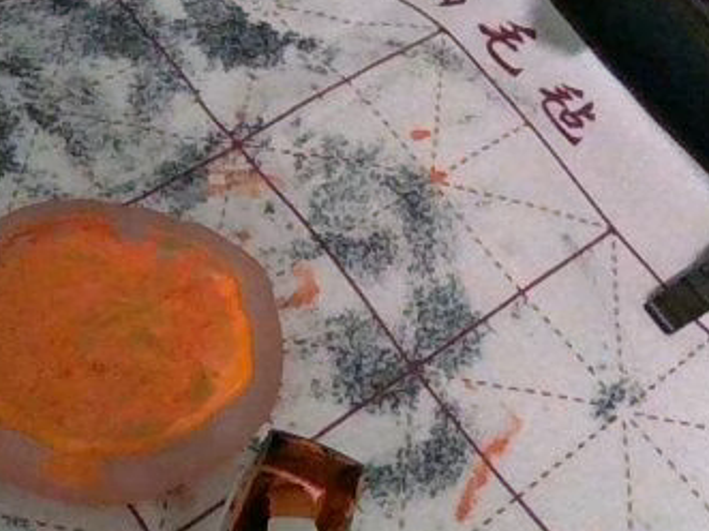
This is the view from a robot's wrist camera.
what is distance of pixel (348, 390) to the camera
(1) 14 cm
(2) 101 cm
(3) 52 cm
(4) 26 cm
(4)

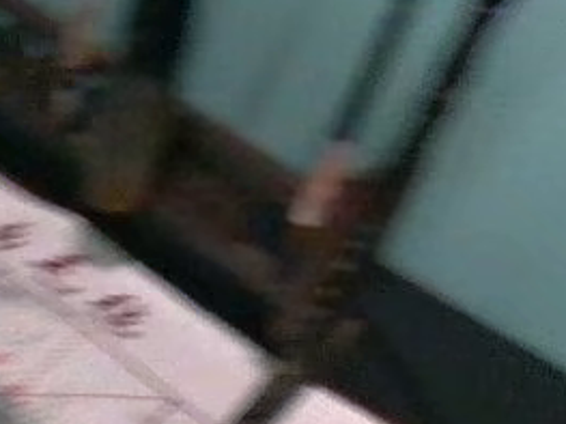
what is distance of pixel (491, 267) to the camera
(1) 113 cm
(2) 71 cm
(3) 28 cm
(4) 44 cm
(4)

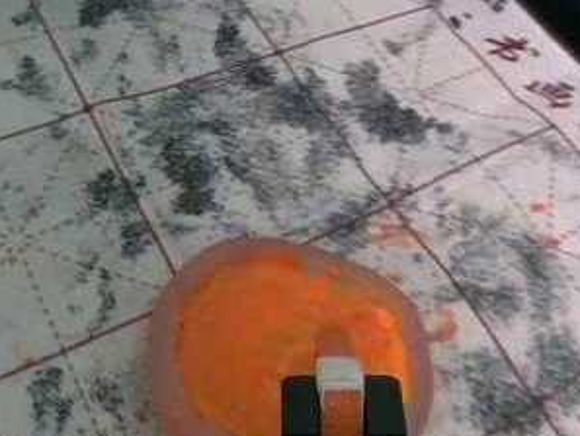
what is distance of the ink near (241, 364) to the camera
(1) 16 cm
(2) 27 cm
(2)

